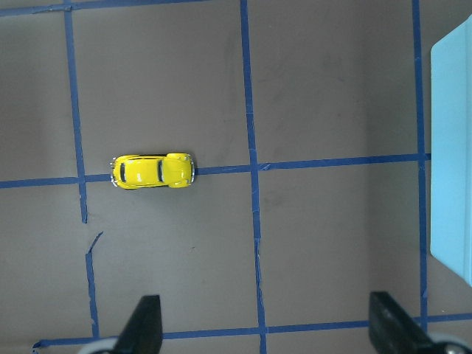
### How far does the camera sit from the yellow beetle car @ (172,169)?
Depth: 44.7 cm.

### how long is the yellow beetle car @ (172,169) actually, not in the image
Maybe 11.5 cm.

